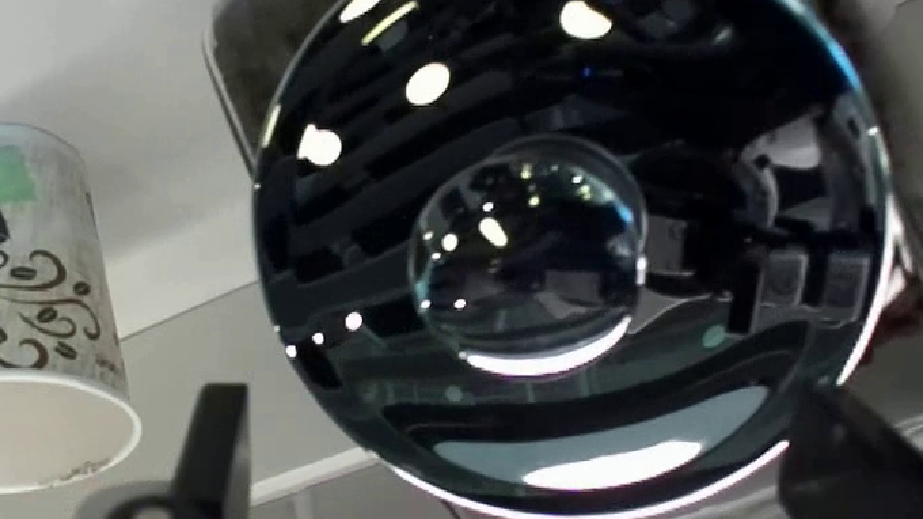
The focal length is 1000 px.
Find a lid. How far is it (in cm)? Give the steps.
Location: (574, 230)
Opposite edges: (256, 245), (886, 187)
Size in the image = sqrt((886 - 256)**2 + (245 - 187)**2) = 633 px
Real size ~ 12.1 cm
Distance = focal length * real size / size in the image = 1000 * 12.1 / 633 = 19.1 cm
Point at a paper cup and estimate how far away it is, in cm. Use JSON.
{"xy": [2, 416], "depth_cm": 35.6}
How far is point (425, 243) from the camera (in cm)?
20.1
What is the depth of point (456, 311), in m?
0.202
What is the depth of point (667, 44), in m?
0.185
